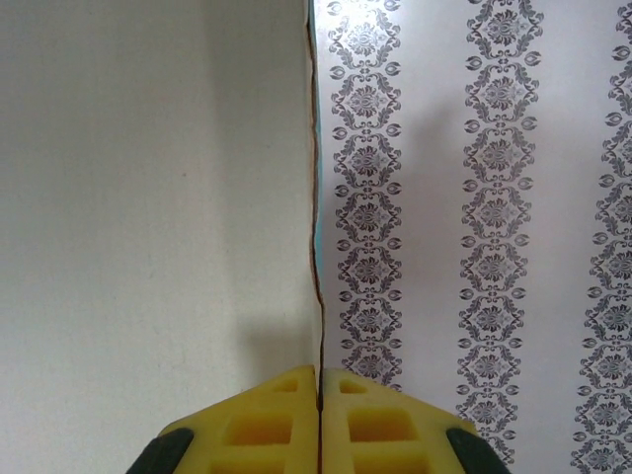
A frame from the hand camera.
Give me the range from the camera to the surface at (556, 360). Reply in plain English.
The depth is 43.9 centimeters.
Give me the range from the camera to the surface at (375, 181). Reply in plain English.
The depth is 41.3 centimeters.
Give me the range from the camera to the surface at (615, 106). Reply in plain English.
The depth is 37.9 centimeters.
Give me the range from the camera to the surface at (588, 250). Reply in plain English.
The depth is 41.0 centimeters.
Give me the range from the camera to the surface at (457, 71). Reply in plain English.
The depth is 38.4 centimeters.
